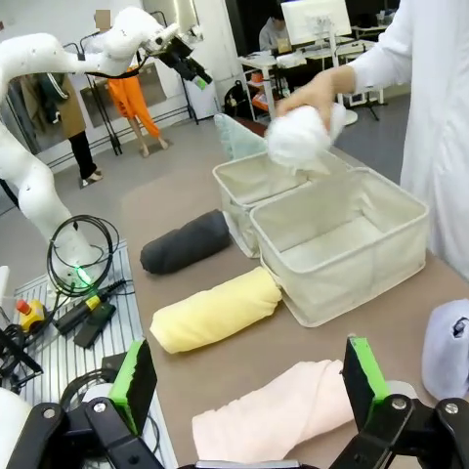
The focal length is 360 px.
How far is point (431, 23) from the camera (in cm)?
50.2
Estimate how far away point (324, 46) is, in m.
3.040
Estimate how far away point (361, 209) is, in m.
0.789
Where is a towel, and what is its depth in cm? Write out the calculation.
Position in the image: (211, 315)
Opposite edges: (157, 339), (277, 286)
Size in pixels = √((277 - 157)² + (339 - 286)²) = 131 px
True size ≈ 22.7 cm
Distance from the camera = focal length × true size / size in pixels = 360 × 22.7 / 131 = 62.4 cm
